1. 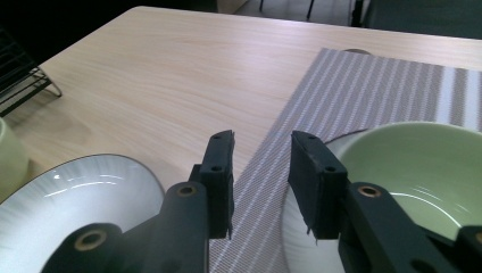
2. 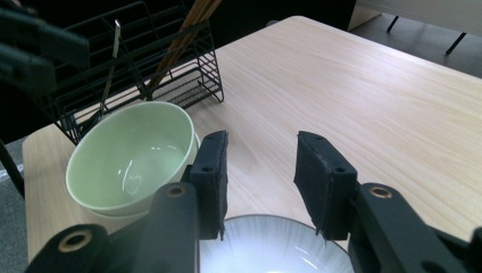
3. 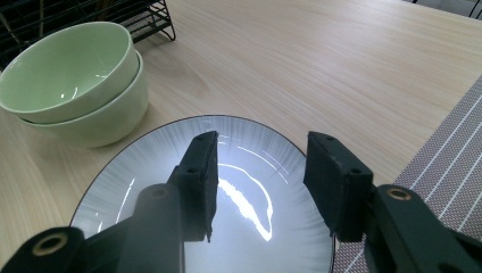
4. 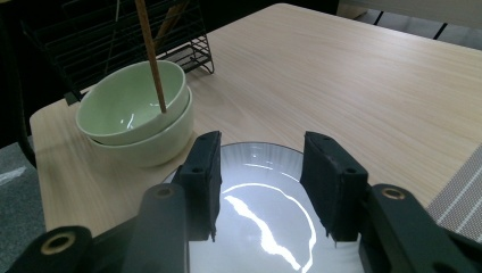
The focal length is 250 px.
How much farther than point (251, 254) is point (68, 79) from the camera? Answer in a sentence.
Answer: My estimate is 5.0 in.
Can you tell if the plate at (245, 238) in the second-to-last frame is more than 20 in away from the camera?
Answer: No
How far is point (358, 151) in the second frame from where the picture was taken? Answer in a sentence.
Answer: I'd say 11.6 in.
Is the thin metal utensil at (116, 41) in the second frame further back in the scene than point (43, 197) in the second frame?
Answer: No
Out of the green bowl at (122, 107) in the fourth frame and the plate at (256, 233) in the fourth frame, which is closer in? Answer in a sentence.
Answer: The plate is in front.
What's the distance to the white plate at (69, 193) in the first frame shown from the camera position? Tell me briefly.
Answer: Roughly 9.6 in.
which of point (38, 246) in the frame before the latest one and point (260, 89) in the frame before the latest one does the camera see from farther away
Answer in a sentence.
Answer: Point (260, 89) in the frame before the latest one is further away.
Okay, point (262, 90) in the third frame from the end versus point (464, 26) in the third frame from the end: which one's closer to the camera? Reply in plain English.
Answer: Going with point (262, 90) in the third frame from the end.
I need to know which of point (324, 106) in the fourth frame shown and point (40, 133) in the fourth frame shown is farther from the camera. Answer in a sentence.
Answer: It would be point (40, 133) in the fourth frame shown.
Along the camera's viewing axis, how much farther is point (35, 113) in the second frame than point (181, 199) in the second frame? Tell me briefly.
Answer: Approximately 43.4 in.
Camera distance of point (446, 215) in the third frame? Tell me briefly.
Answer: Looks like 7.3 in.
